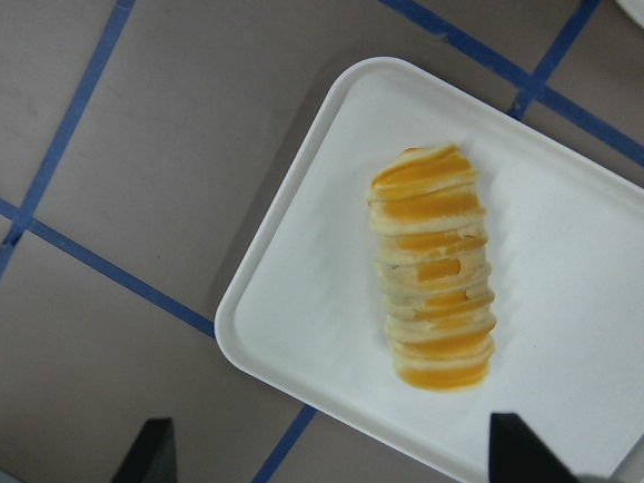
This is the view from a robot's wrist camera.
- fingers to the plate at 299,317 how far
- ~188 millimeters.
